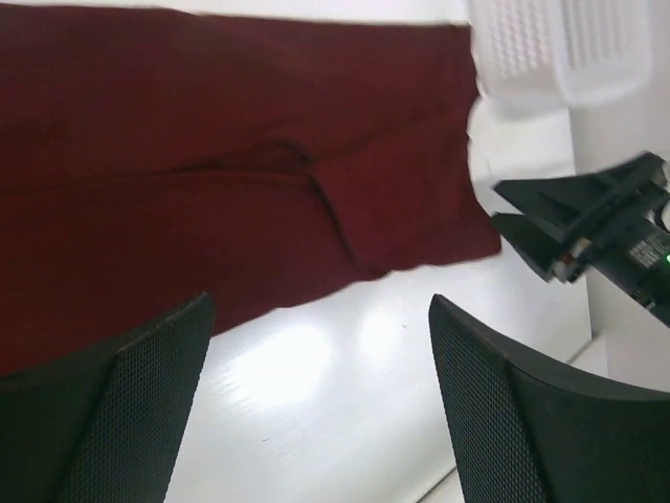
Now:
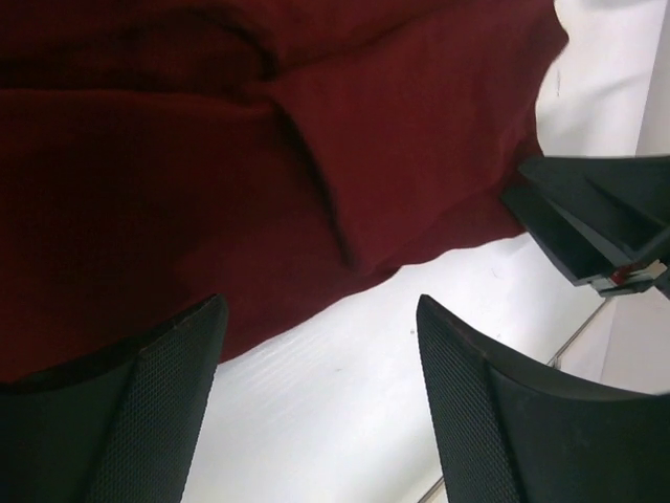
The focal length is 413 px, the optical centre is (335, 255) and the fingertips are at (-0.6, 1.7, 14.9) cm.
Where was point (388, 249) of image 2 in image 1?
[376, 258]
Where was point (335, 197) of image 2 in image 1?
[341, 224]
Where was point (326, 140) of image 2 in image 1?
[334, 194]
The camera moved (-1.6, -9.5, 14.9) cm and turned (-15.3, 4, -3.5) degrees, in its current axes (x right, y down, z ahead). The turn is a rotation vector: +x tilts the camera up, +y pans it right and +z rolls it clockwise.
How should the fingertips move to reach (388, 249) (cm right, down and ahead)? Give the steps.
Same point in image 1: (376, 258)
Lens distortion: small
Corrected for the turn = (376, 258) rotated by (15.3, -4, 3.5) degrees = (351, 147)
Disparity in y = 147 − 249 = -102 px
Pixels from centre = 147 − 255 = -108 px
Depth = (focal length × move down − pixels from centre × move ahead) ÷ disparity = (413 × (-9.5) − (-108) × 14.9) ÷ (-102) = (-3923.5 − (-1609.2)) ÷ (-102) = -2314.3 ÷ (-102) = 22.7 cm
Right of the camera = (x − centre x) × depth ÷ focal length = (388 − 335) × 22.7 ÷ 413 = 2.9 cm
Down from the camera = (y − centre y) × depth ÷ focal length = (249 − 255) × 22.7 ÷ 413 = -0.3 cm
From the fingertips = (right, down, depth) − fingertips = (2.9, -0.3, 22.7) − (-0.6, 1.7, 14.9) = (3.5, -2.0, 7.8) cm
Would the fingertips close on that exact spot? no
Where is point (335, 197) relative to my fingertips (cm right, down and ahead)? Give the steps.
Same point in image 1: (341, 224)
Lens distortion: small
Corrected for the turn = (341, 224) rotated by (15.3, -4, 3.5) degrees = (317, 107)
Disparity in y = 107 − 197 = -90 px
Pixels from centre = 107 − 255 = -148 px
Depth = (focal length × move down − pixels from centre × move ahead) ÷ disparity = (413 × (-9.5) − (-148) × 14.9) ÷ (-90) = (-3923.5 − (-2205.2)) ÷ (-90) = -1718.3 ÷ (-90) = 19.1 cm
Right of the camera = (x − centre x) × depth ÷ focal length = (335 − 335) × 19.1 ÷ 413 = 0.0 cm
Down from the camera = (y − centre y) × depth ÷ focal length = (197 − 255) × 19.1 ÷ 413 = -2.7 cm
From the fingertips = (right, down, depth) − fingertips = (0.0, -2.7, 19.1) − (-0.6, 1.7, 14.9) = (0.6, -4.4, 4.2) cm
Would the fingertips close on that exact spot? no
